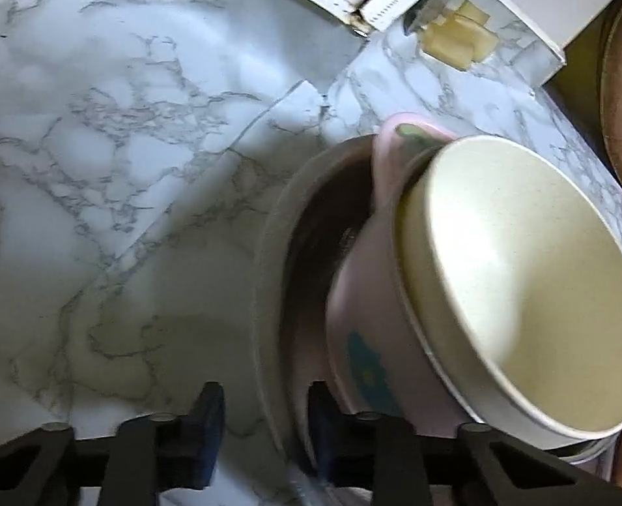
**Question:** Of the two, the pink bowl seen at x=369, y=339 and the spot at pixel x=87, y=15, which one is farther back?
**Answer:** The spot at pixel x=87, y=15

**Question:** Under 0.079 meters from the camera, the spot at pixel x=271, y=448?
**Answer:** No

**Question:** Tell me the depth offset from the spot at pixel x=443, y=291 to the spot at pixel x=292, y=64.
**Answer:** 0.154 meters

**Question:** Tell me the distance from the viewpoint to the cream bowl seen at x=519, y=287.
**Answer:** 0.179 meters

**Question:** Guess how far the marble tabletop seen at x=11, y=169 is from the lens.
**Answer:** 0.174 meters

